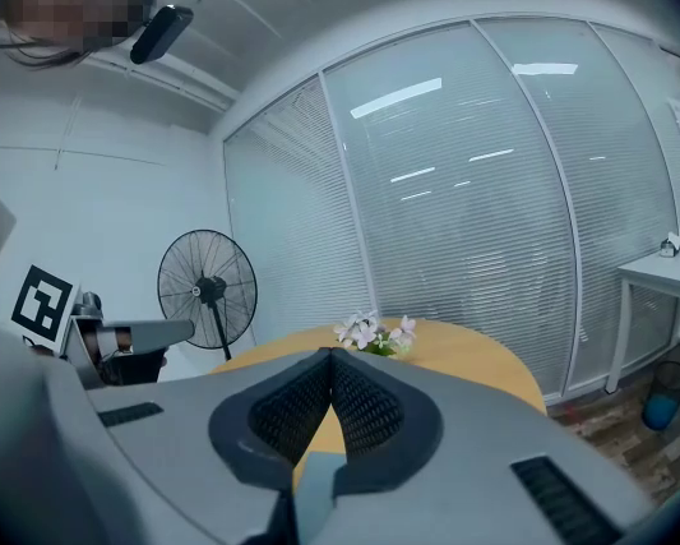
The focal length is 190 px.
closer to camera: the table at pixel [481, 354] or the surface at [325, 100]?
the table at pixel [481, 354]
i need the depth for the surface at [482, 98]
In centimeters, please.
62.6cm
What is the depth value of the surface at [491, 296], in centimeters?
79.9cm
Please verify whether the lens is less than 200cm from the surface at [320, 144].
yes
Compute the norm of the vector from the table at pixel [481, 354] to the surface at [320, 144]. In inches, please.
50.0in
